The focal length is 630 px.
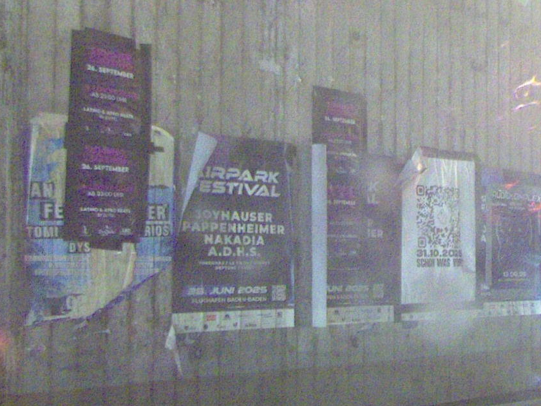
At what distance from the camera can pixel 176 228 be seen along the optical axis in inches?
108

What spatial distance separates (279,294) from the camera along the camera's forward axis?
2942 mm

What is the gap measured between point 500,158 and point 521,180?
21cm

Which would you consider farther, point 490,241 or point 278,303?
point 490,241

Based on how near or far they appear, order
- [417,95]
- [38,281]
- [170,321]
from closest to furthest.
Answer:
[38,281] → [170,321] → [417,95]

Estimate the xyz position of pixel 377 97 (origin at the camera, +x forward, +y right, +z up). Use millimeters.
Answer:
(3305, 560, 521)

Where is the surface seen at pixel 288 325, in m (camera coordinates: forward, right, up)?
(2.97, 0.09, -0.55)

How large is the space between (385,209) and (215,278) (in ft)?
3.38

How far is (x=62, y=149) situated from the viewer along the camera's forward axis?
8.39 ft

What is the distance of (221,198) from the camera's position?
286cm

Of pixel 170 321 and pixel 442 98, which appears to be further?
pixel 442 98

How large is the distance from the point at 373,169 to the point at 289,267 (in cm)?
67

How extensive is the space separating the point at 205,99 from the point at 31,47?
71 cm

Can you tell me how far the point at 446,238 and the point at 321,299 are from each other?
94cm

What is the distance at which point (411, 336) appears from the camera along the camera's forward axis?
3317 millimetres

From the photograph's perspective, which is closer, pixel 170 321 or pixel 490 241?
pixel 170 321

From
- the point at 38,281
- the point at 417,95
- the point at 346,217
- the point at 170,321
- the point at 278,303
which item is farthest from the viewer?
the point at 417,95

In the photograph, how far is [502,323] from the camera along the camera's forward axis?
370 cm

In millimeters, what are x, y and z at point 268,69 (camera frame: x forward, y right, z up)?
(3036, -3, 593)

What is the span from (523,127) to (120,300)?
264 centimetres

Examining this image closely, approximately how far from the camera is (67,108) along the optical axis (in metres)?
2.57

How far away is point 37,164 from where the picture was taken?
8.25 ft

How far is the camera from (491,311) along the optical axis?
3622 mm
